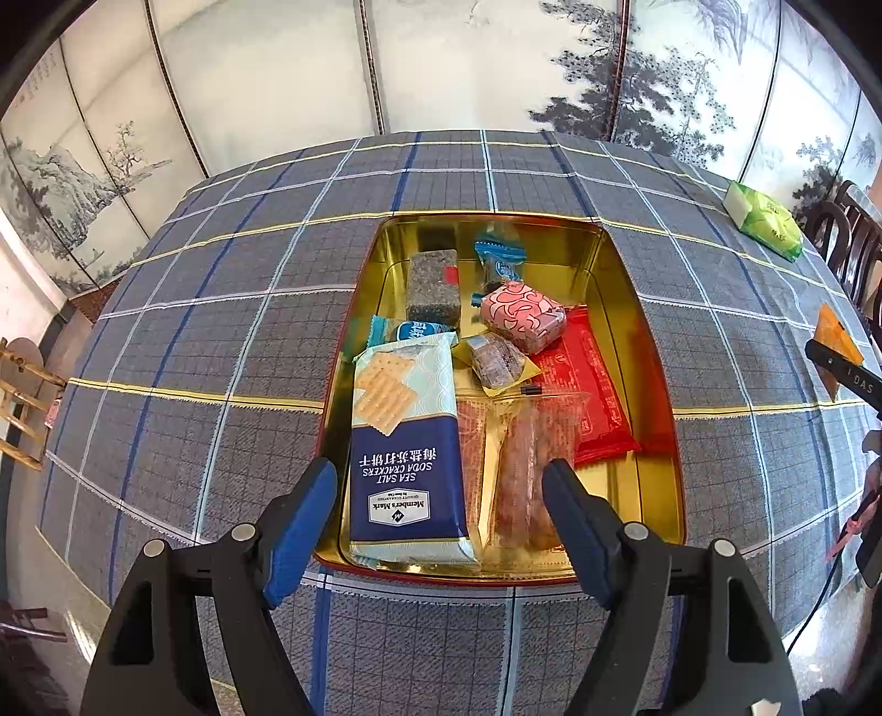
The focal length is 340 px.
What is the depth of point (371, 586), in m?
0.157
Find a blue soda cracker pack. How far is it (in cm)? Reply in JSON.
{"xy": [405, 466], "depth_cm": 15.5}
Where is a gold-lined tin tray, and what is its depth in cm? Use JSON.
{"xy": [574, 264], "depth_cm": 26.4}
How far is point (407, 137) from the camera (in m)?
0.455
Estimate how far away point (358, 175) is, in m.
0.385
